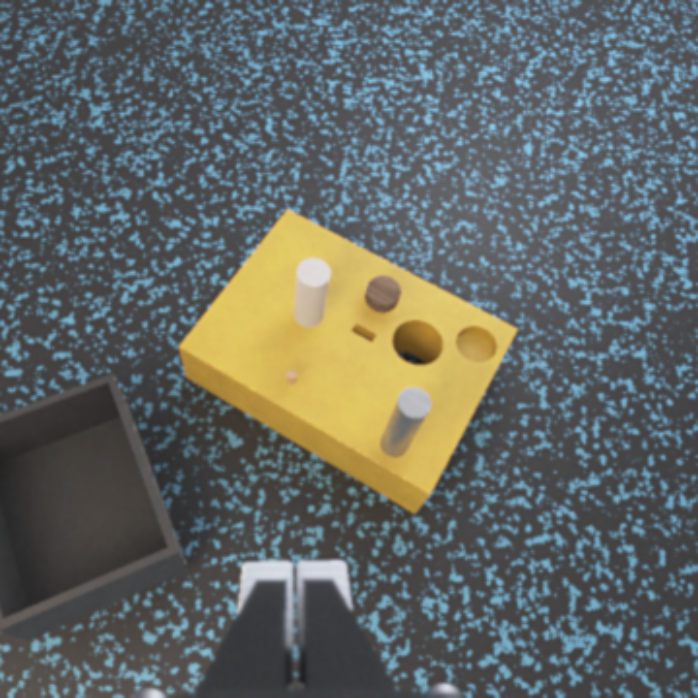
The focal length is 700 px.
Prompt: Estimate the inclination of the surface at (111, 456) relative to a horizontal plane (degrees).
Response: 0 deg.

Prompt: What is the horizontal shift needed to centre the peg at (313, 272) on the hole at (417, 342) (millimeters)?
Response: 76 mm.

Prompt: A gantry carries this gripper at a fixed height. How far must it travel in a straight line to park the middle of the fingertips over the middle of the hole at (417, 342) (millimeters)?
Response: 219 mm.

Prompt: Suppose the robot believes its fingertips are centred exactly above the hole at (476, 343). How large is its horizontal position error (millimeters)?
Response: 239 mm.

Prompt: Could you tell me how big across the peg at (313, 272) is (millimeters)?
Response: 21 mm.

